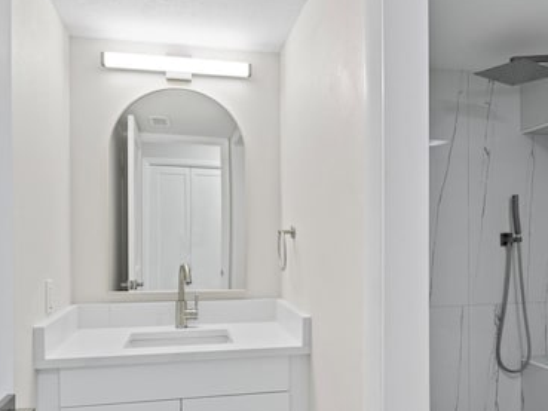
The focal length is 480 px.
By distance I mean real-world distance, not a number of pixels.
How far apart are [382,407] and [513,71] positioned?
184 cm

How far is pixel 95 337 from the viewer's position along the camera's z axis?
2100 millimetres

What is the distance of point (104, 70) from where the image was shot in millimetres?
2442

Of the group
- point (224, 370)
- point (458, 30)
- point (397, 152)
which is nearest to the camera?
point (397, 152)

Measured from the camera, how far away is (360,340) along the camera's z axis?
137 centimetres

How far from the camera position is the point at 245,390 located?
1869 millimetres

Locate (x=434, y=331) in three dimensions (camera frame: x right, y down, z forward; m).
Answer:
(0.91, 0.72, 2.65)

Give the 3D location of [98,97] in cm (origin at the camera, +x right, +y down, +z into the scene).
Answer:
(-88, -54, 242)

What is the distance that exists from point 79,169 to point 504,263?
237cm

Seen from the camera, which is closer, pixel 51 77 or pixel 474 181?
pixel 51 77

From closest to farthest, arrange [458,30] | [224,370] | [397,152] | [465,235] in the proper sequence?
[397,152], [224,370], [458,30], [465,235]

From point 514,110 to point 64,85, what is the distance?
243 centimetres

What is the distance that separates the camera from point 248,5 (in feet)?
6.87

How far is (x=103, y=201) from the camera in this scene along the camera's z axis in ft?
7.85

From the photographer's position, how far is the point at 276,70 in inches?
103

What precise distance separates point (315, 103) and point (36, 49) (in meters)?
1.06

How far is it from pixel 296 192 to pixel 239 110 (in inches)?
25.4

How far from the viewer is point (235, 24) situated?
2274 mm

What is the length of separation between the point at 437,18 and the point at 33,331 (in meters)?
2.06

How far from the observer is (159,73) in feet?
8.19

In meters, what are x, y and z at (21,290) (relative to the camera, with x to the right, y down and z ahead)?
(-0.84, 0.28, 1.57)

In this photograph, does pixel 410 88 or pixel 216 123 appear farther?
pixel 216 123

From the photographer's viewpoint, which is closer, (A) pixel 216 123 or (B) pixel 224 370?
(B) pixel 224 370
